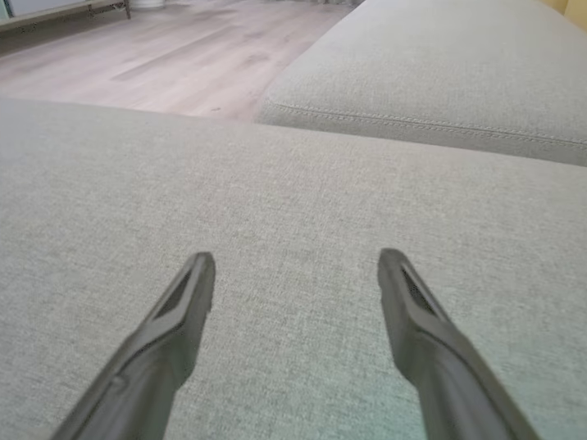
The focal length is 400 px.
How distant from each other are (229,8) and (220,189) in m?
3.324

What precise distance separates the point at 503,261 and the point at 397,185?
79 mm

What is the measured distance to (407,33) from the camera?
67.7 cm

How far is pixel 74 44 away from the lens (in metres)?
2.178

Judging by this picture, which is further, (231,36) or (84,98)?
(231,36)

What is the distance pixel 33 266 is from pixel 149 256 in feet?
0.171

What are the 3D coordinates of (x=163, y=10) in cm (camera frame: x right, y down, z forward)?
(-99.1, -160.2, 309.1)

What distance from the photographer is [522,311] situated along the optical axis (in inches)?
6.36

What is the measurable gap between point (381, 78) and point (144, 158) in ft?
1.146

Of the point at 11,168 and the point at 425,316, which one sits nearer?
the point at 425,316

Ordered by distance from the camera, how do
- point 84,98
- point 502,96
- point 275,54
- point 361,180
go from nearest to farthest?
1. point 361,180
2. point 502,96
3. point 84,98
4. point 275,54

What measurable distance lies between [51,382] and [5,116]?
31.2 centimetres

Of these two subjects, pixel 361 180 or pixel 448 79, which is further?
pixel 448 79

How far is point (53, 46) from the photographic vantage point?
2.144 meters

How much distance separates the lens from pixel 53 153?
0.913 feet

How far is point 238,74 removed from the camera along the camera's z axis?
173.4 centimetres

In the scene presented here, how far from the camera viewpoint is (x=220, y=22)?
105.38 inches

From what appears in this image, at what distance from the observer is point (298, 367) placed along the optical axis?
0.459 ft

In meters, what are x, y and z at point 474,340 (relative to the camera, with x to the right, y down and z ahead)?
(0.068, 0.045, 0.150)

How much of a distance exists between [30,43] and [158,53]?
80.6 centimetres

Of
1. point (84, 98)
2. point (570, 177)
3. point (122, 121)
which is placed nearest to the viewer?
point (570, 177)

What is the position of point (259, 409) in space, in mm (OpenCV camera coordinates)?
(-11, 61, 128)

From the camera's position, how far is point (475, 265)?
7.22 inches
